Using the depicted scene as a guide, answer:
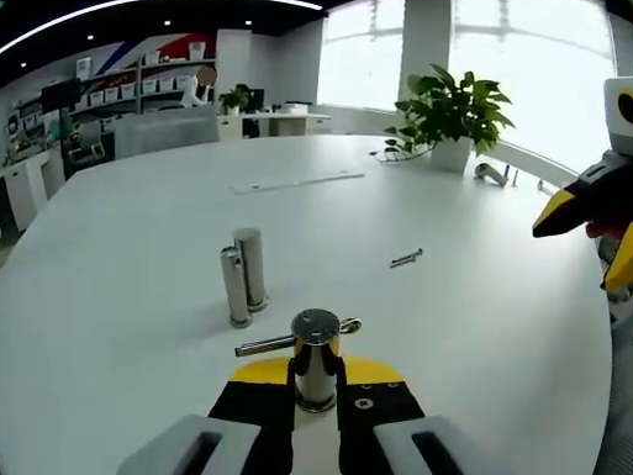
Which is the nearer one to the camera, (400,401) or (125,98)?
(400,401)

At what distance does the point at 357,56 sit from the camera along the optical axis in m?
3.054

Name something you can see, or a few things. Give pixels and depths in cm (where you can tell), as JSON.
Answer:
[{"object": "short metal pin", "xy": [317, 351], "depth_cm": 9.6}, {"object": "cotter pin", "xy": [270, 342]}]

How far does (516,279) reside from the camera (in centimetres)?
25.7

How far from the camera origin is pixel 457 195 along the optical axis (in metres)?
0.532

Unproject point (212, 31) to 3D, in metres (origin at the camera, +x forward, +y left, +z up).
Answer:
(3.763, 2.084, 4.238)

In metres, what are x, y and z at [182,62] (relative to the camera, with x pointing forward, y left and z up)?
(3.565, 2.483, 3.296)

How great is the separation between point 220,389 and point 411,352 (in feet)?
0.447

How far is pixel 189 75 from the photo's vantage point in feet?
12.482

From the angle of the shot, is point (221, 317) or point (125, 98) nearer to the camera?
point (221, 317)

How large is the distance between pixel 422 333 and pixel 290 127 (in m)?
3.547

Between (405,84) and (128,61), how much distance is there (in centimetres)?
499.4

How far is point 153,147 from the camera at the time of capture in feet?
2.671

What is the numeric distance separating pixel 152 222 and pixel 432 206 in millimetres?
465

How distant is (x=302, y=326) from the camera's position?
101 millimetres

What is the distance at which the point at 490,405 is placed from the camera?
123 millimetres

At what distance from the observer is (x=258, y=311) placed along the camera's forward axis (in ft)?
0.653

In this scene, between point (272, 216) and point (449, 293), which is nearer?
point (449, 293)
